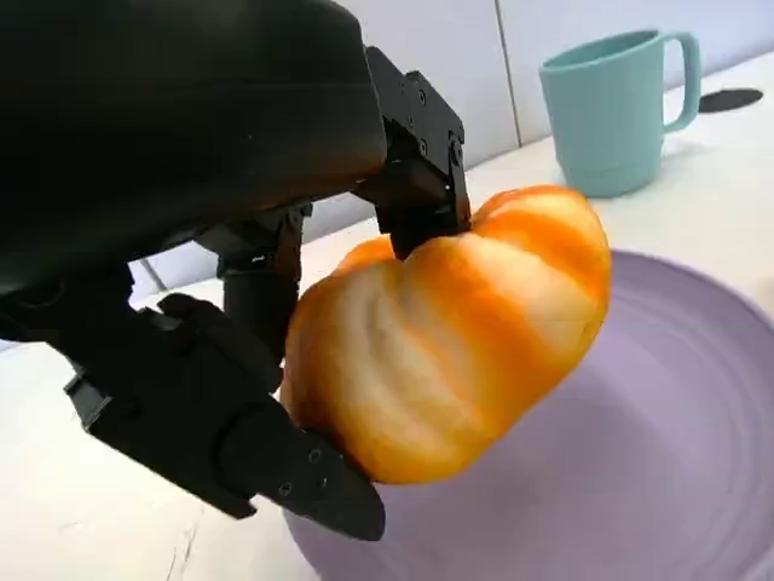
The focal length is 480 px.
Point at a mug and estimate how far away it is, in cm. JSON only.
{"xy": [602, 87], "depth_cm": 31.3}
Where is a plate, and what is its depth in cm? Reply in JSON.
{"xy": [635, 477], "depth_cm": 17.0}
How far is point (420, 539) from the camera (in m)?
0.18
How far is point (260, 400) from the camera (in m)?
0.10
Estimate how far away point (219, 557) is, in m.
0.20
